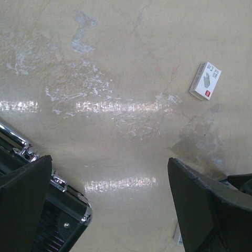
Could you figure out which of pixel (x=61, y=63) and the small white carton @ (x=206, y=79) is farther away? Reply in plain English. Answer: When pixel (x=61, y=63) and the small white carton @ (x=206, y=79) are compared by camera distance, the farther is the small white carton @ (x=206, y=79).
Tell me the distance between the camera and pixel (x=189, y=163). Roughly is fine. Reply in plain English. Answer: Looking through the camera, pixel (x=189, y=163) is about 33 cm away.
Which is at less depth: pixel (x=167, y=85) or pixel (x=8, y=23)? Reply in plain English. Answer: For pixel (x=167, y=85) versus pixel (x=8, y=23), closer to the camera is pixel (x=8, y=23).
Is the distance from the camera to pixel (x=247, y=168) smaller than the distance from the camera to pixel (x=159, y=167)? Yes or no? Answer: No.
From this vantage point, how far off is pixel (x=91, y=202)? Roughly is fine. Reply in plain English. Answer: Pixel (x=91, y=202) appears at a camera distance of 29 cm.
